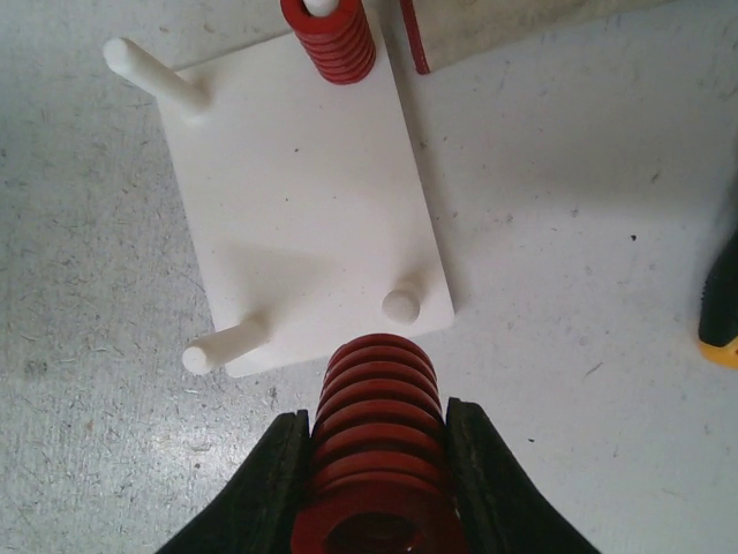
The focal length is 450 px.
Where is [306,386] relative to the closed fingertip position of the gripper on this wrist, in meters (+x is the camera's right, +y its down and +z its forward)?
(-0.033, 0.026, 0.145)

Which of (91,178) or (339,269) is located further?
(91,178)

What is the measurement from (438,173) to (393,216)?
0.110ft

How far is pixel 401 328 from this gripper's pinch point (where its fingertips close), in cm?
12.5

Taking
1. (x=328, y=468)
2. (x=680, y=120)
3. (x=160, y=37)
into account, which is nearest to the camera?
(x=328, y=468)

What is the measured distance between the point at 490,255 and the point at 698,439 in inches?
5.30

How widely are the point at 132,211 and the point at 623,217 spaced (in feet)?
0.85

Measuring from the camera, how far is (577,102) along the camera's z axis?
0.716 ft

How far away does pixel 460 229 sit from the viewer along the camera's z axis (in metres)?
0.23

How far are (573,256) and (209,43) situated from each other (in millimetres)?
221

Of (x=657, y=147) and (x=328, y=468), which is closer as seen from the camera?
(x=328, y=468)

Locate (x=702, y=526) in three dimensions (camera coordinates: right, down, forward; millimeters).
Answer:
(165, 123, 218)

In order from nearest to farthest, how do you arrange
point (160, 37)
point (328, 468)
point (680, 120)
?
point (328, 468)
point (680, 120)
point (160, 37)

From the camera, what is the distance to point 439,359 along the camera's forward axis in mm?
231

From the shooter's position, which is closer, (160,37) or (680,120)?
(680,120)

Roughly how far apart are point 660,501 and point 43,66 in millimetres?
403

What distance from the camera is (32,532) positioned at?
0.26 meters

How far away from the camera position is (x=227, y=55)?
231 mm

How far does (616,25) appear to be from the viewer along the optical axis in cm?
21.5

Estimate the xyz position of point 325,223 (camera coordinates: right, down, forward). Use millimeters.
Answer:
(-20, -26, 223)

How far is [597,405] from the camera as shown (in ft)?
0.73

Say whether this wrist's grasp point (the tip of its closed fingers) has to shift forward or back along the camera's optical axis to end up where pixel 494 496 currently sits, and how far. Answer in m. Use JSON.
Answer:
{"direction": "back", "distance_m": 0.037}

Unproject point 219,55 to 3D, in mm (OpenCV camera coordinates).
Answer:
(-79, -118, 239)

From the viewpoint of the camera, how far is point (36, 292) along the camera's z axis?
10.14 inches

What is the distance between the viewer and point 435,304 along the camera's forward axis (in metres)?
0.22

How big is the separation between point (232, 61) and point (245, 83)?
0.01m

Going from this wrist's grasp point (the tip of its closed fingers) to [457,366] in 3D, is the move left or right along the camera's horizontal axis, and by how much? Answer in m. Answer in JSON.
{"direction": "right", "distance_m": 0.046}
